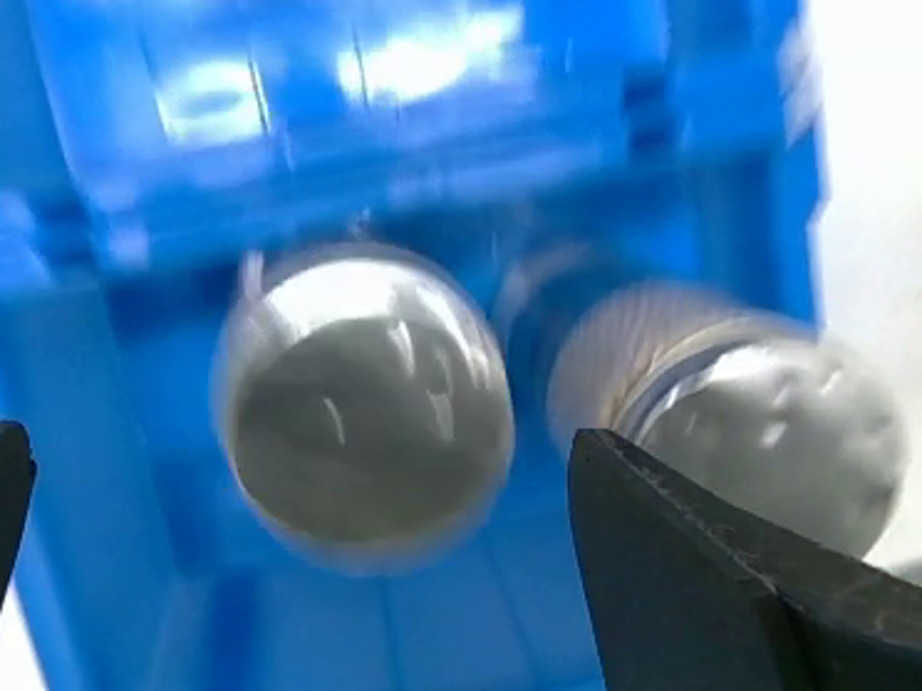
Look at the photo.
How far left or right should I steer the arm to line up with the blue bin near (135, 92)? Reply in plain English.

The left/right gap between the gripper fingers and the blue bin measures 0.061 metres to the left.

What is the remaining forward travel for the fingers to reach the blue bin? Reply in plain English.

In the gripper's forward direction, the gap from the tips to the blue bin measures 0.187 metres.

